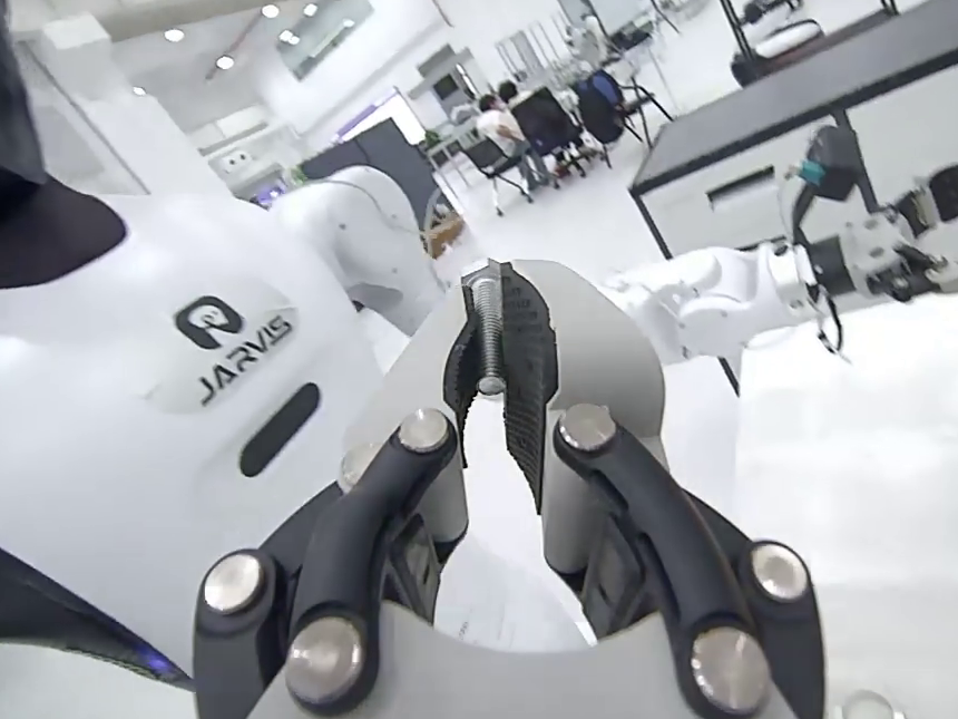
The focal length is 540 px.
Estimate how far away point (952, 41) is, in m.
0.699
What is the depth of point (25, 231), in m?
0.307
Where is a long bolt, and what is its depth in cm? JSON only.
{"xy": [485, 288], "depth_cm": 12.5}
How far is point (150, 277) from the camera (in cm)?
31.0
